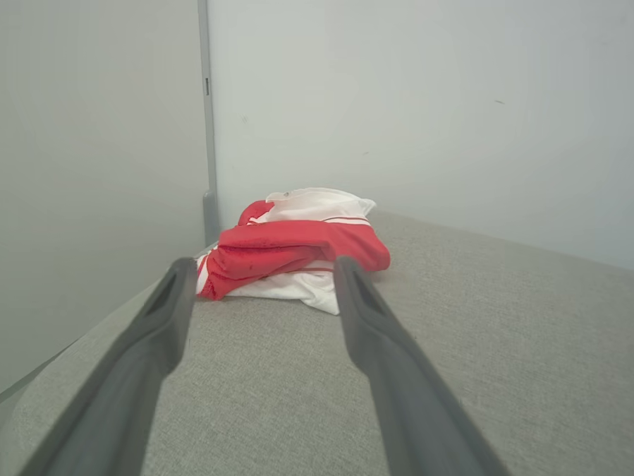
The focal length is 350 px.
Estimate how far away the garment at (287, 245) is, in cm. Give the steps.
Real span ≈ 16.5 cm
Opposite edges: (220, 237), (389, 258)
Span in the image = √((389 − 220)² + (258 − 237)²) = 170 px
Depth = focal length × real span ÷ span in the image = 350 × 16.5 ÷ 170 = 34.0 cm
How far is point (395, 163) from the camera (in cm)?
67.6
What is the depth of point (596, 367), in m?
0.258
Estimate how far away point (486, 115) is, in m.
0.565
